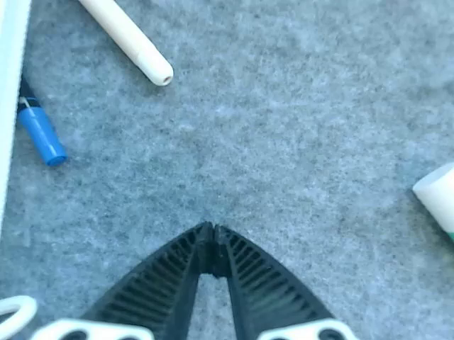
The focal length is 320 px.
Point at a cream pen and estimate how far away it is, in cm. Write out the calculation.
Pixel: (128, 39)
Opposite edges: (119, 46), (138, 28)
Size in the image = sqrt((138 - 119)**2 + (46 - 28)**2) = 26 px
Actual size ~ 1.2 cm
Depth = focal length * actual size / size in the image = 320 * 1.2 / 26 = 14.8 cm
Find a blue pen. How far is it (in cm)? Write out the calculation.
Pixel: (40, 128)
Opposite edges: (19, 93), (60, 164)
Size in the image = sqrt((60 - 19)**2 + (164 - 93)**2) = 82 px
Actual size ~ 3.4 cm
Depth = focal length * actual size / size in the image = 320 * 3.4 / 82 = 13.3 cm
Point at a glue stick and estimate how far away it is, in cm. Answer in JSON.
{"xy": [438, 195], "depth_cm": 12.7}
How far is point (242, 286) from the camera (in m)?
0.093
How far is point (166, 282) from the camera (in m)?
0.094
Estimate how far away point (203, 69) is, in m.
0.148
